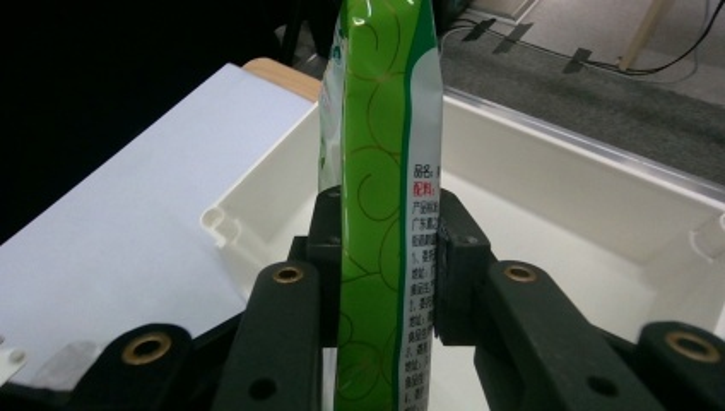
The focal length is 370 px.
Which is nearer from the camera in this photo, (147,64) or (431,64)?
(431,64)

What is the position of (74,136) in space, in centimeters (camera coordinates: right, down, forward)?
(-72.9, -17.5, 93.5)

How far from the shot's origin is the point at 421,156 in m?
0.076

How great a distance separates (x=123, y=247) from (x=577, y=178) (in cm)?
41.0

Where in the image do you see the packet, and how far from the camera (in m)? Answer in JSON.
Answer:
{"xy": [385, 172], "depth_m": 0.075}

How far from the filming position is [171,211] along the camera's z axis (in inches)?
15.14

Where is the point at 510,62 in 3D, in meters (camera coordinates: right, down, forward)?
(0.560, -0.536, 1.394)

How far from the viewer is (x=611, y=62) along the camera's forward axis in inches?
51.25

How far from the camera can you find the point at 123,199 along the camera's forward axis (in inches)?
15.92

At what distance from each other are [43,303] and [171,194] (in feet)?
0.499

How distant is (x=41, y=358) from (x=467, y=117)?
416 millimetres

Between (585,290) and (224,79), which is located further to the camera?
(224,79)

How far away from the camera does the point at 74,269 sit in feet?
1.200

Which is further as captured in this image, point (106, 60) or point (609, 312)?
point (106, 60)

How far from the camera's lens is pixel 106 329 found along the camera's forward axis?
1.076 feet

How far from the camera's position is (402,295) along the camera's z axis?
0.260 feet

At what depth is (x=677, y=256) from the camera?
242 millimetres

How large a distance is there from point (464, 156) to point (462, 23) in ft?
4.870
